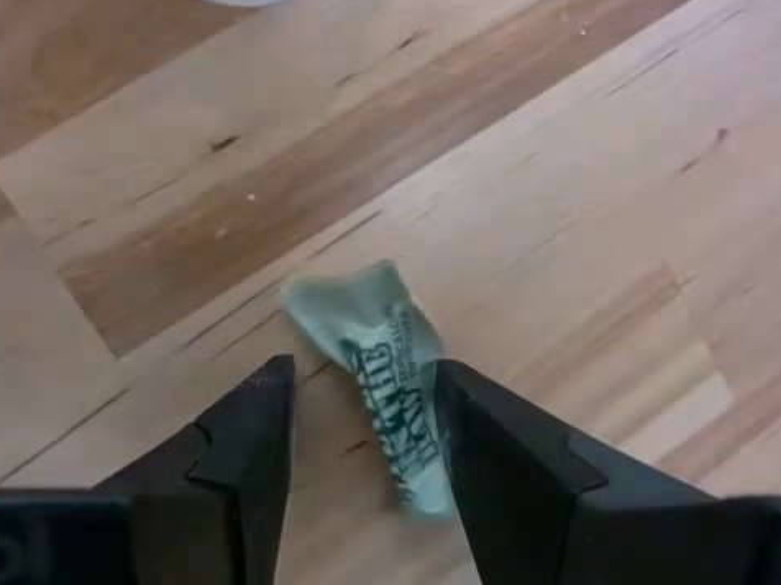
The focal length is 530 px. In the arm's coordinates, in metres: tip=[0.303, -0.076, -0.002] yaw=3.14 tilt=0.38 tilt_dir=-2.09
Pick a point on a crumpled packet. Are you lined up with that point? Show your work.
Crumpled packet: at (386, 380)
Where the gripper would land: (370, 385)
Gap right in the image ≈ 0.003 m
Gap up in the image ≈ 0.001 m
Image right, in the arm's axes = (cos(yaw), sin(yaw)) = (cos(3.14), sin(3.14)) = (-1.000, 0.002)
Image up, in the arm's axes = (-sin(yaw), cos(yaw)) = (-0.002, -1.000)
Move = gap right × image right + gap up × image up = 0.003 × (-1.000, 0.002) + 0.001 × (-0.002, -1.000) = (-0.003, -0.001) m
New position = tip + move = (0.303, -0.076) + (-0.003, -0.001) = (0.300, -0.077) m
Distance to move = √((-0.003)² + (-0.001)²) = 0.003 m
Lined up (within 0.02 m)? 0.003 < 0.02, so yes
